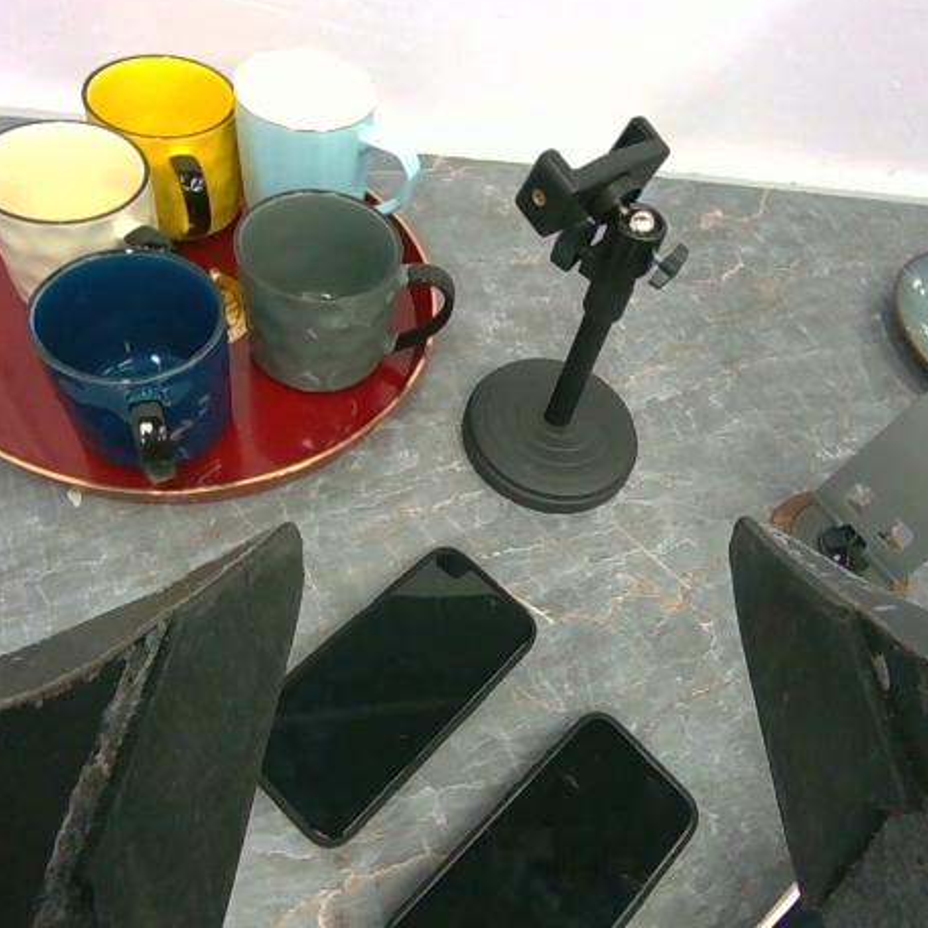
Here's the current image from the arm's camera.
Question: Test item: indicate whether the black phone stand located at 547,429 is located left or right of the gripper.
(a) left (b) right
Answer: (b)

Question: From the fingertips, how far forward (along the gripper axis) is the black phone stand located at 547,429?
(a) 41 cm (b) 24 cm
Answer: (b)

